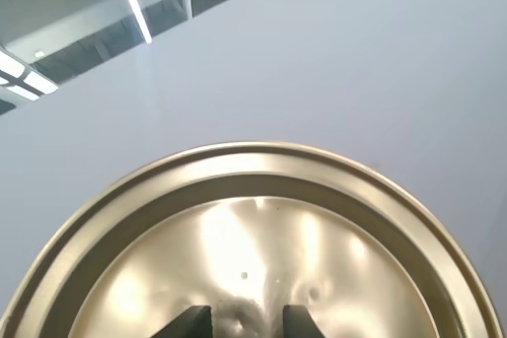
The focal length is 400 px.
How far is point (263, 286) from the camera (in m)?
0.144
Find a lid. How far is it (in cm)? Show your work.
Position in the image: (247, 228)
Edges: (32, 266), (495, 316)
Size in the image = √((495 − 32)² + (316 − 266)²) = 466 px
Real size ≈ 15.7 cm
Distance = focal length × real size ÷ size in the image = 400 × 15.7 ÷ 466 = 13.5 cm
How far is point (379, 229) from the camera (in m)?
0.145
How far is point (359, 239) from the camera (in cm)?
14.8
